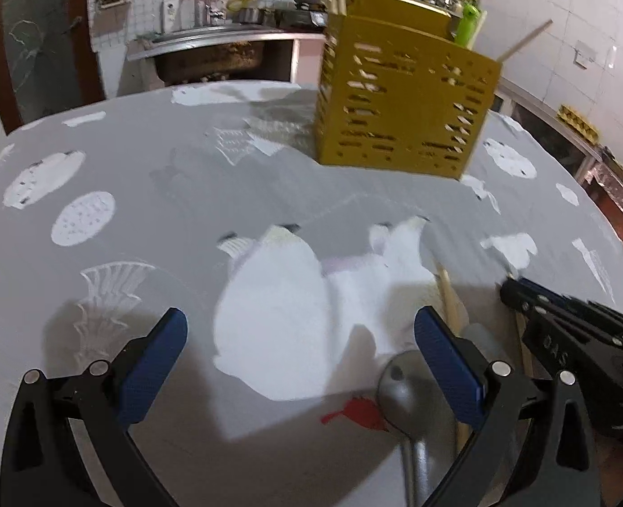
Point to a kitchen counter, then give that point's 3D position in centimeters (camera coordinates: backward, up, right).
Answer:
(218, 36), at (-66.7, 70.3, -29.8)

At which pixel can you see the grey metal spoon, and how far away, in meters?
(402, 391), 0.122 meters

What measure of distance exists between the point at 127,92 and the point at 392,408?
1606mm

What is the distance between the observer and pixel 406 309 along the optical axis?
153 millimetres

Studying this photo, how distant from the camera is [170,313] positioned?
9.9cm

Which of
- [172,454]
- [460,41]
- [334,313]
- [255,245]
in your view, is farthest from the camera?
[460,41]

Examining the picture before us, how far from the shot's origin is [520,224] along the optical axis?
0.220 m

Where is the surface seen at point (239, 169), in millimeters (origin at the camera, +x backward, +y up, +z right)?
(-213, 68, -59)

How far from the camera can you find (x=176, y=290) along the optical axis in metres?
0.141

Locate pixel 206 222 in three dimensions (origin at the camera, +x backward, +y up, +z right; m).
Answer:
(-0.175, 0.020, -0.069)

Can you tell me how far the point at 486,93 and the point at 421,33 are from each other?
0.278 feet

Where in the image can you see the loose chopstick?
(450, 301)

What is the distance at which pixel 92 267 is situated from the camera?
5.45 inches

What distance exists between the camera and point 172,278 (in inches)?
5.75

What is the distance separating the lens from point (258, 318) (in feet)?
0.459

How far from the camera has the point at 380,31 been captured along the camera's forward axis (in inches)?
5.69

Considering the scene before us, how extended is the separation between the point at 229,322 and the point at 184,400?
0.047 metres

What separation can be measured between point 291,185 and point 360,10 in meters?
0.183

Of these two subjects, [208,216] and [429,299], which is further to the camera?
[208,216]

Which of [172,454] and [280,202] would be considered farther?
[280,202]
